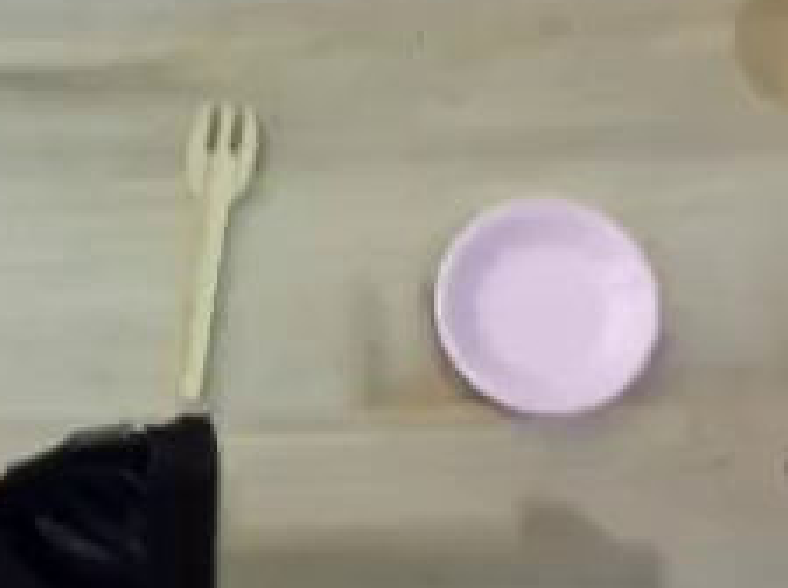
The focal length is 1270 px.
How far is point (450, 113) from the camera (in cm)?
47.8
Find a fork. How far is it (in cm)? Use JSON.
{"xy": [225, 131], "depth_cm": 47.7}
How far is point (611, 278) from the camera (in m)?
0.457
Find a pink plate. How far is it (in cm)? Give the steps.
Pixel: (548, 285)
Endpoints: (436, 308), (660, 308)
Apparent span = 660 - 436 = 224 px
Actual span ≈ 7.9 cm
Distance = focal length * actual span / apparent span = 1270 * 7.9 / 224 = 44.8 cm
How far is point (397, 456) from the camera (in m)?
0.452
